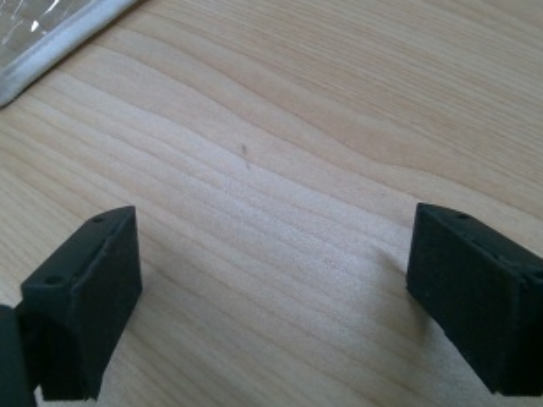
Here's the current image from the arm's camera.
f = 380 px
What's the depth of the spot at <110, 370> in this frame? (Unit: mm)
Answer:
91
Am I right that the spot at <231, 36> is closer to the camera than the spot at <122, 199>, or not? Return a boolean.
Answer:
false
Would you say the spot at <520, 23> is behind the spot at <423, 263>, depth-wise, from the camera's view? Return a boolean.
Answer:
true
